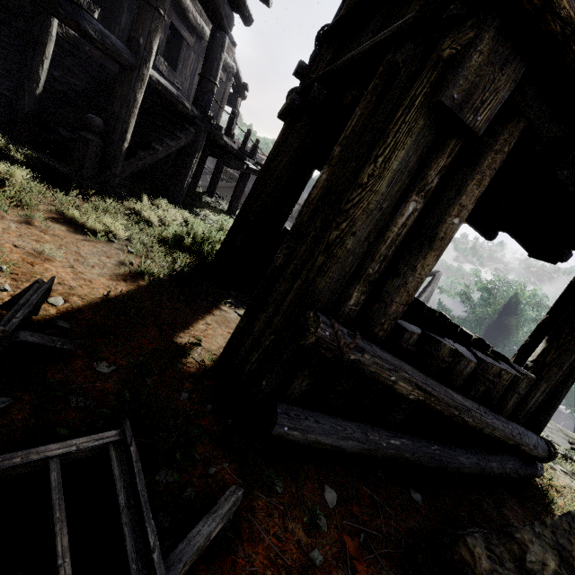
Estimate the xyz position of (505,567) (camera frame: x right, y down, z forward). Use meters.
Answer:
(1.18, 1.52, 1.56)

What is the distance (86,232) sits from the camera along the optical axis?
372 cm

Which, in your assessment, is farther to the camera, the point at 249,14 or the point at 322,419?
the point at 249,14

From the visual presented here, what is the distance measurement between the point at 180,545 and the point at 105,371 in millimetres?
1220

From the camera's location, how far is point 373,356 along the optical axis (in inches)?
73.9

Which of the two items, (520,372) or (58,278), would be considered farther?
(520,372)

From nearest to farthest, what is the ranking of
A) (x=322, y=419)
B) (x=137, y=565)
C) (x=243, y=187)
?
1. (x=137, y=565)
2. (x=322, y=419)
3. (x=243, y=187)

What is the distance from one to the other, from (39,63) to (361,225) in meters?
7.36

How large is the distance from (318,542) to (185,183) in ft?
26.1

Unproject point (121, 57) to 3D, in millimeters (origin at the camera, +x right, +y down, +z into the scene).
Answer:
(-2651, -3671, 4598)

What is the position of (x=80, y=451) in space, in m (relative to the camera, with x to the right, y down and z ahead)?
(-0.83, 0.66, 1.16)

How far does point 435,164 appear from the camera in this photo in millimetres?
1748

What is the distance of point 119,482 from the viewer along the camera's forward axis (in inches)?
44.8

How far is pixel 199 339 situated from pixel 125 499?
166 cm

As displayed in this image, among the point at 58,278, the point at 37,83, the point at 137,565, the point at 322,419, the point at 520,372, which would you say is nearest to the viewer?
the point at 137,565

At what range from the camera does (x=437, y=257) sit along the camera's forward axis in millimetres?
1945

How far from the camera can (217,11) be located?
6.12 metres

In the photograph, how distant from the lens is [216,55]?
680 cm

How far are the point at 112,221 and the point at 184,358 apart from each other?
2907 millimetres

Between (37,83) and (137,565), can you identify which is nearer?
(137,565)

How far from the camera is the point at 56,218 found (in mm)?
3641

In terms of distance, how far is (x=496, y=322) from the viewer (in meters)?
29.2

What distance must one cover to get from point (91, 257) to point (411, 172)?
3.29m
